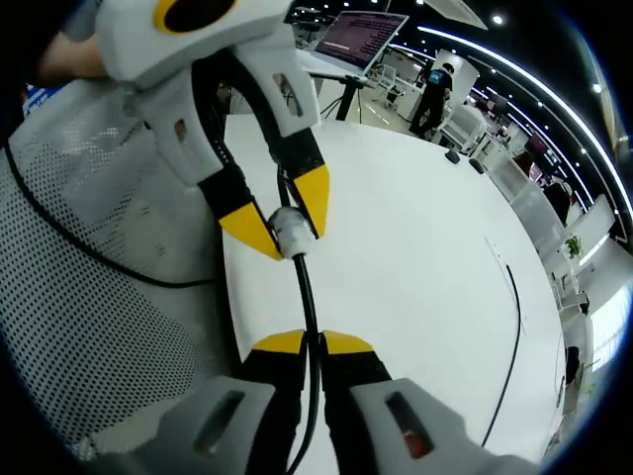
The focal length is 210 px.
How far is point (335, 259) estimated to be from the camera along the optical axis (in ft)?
0.85

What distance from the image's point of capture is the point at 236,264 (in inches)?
8.65

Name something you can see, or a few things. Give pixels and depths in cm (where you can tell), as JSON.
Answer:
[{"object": "cable", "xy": [306, 287]}, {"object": "gland", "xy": [289, 231], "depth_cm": 11.8}]

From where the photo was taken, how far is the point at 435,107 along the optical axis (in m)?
2.45

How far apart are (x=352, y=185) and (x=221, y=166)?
0.975 ft

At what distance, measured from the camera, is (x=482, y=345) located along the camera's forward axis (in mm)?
233

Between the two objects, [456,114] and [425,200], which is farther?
[456,114]

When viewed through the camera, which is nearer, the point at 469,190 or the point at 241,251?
the point at 241,251

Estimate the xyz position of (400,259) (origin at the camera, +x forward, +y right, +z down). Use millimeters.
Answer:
(288, 122, 29)

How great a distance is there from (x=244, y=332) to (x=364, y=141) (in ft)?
1.66

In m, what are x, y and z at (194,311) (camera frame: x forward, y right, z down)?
(0.176, -0.123, 0.071)

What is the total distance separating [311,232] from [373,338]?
0.520 feet

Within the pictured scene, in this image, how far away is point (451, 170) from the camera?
1.929ft

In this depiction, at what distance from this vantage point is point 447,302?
266 millimetres

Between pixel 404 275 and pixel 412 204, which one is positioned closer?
pixel 404 275

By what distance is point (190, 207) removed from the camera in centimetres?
24.1

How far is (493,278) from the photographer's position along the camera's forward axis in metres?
0.33

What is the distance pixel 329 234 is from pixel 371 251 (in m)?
0.06
